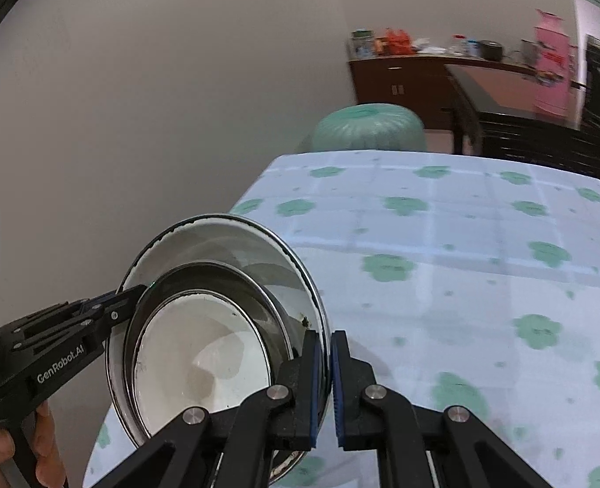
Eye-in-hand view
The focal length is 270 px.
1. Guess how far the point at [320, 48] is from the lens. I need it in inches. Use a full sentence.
Seen from the camera, the point at [320, 48] lies at a depth of 60in.
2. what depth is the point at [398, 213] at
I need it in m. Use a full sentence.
From the lens, the point at [398, 213] is about 0.38m away.
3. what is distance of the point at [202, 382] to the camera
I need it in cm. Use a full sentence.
The estimated depth of the point at [202, 382] from the camera is 14cm.
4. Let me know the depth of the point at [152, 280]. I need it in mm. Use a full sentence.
The point at [152, 280] appears at a camera distance of 170mm.
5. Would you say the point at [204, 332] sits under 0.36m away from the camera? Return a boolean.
true
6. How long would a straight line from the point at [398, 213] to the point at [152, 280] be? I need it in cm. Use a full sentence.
From the point at [398, 213] to the point at [152, 280] it is 33cm.
